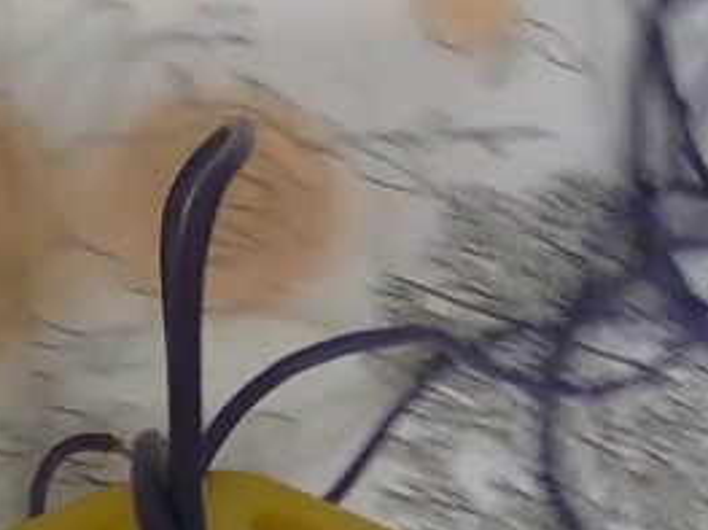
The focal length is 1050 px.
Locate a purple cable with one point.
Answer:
(197, 273)

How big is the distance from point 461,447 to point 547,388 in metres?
0.014

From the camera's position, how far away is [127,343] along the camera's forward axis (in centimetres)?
12.6

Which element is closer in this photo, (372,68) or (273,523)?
(273,523)

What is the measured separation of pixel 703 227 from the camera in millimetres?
151

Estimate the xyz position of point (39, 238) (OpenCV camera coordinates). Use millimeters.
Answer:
(-38, -3, 123)

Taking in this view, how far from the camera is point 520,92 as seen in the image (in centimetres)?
14.3

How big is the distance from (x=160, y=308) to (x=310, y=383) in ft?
0.068

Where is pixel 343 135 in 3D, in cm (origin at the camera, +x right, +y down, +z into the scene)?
(-0.2, -1.7, 13.5)

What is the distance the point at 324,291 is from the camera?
13.4cm

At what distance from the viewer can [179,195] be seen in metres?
0.128

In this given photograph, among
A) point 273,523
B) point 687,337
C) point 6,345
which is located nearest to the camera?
point 273,523

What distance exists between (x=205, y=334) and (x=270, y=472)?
0.060ft

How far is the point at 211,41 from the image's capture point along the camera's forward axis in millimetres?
130

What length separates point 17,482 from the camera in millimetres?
121

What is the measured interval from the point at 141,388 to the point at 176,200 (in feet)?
0.076

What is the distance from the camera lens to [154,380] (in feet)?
0.416
